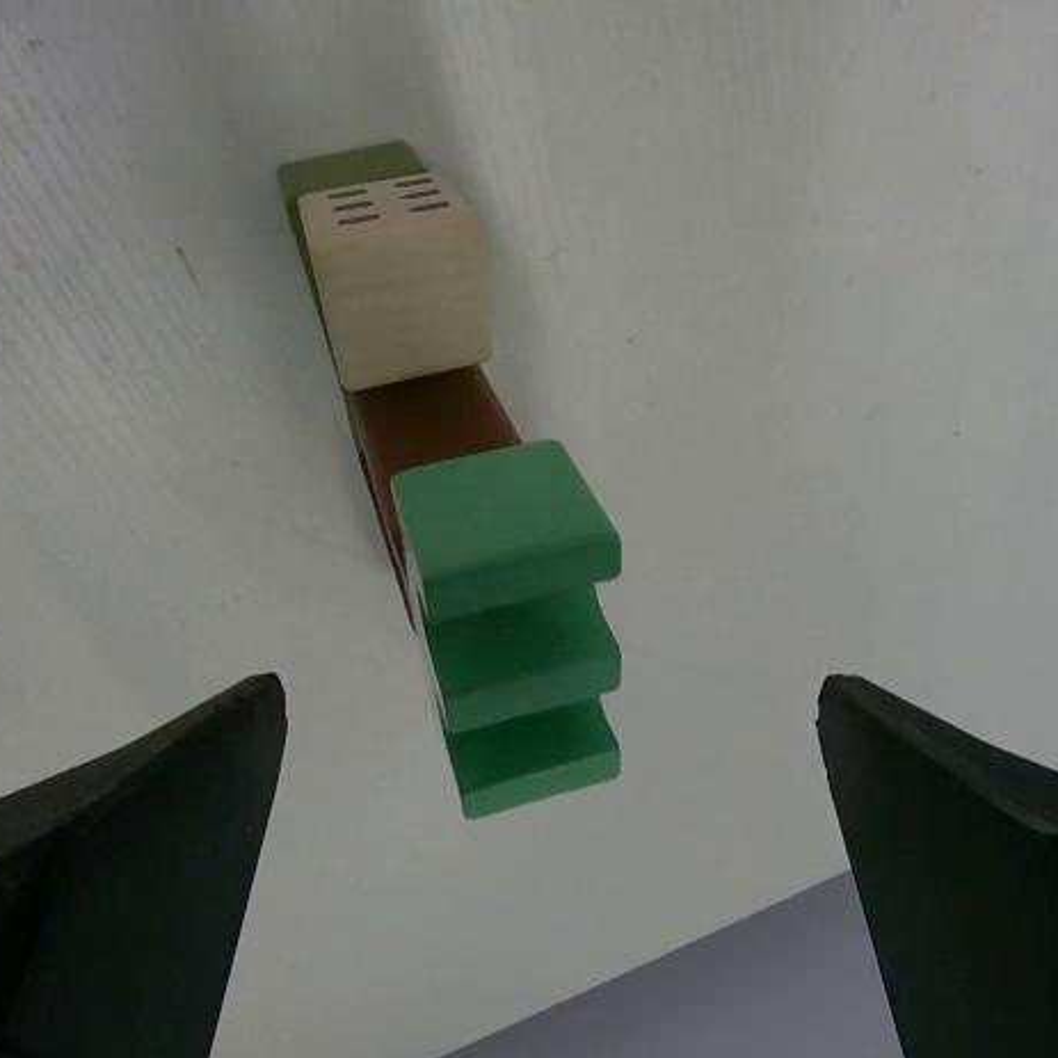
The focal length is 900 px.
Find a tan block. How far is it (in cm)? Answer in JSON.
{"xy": [396, 250], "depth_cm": 15.3}
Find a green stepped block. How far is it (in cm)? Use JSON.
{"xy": [533, 656], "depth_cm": 14.2}
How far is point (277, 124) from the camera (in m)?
0.19
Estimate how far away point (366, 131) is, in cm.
19.3
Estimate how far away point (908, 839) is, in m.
0.11
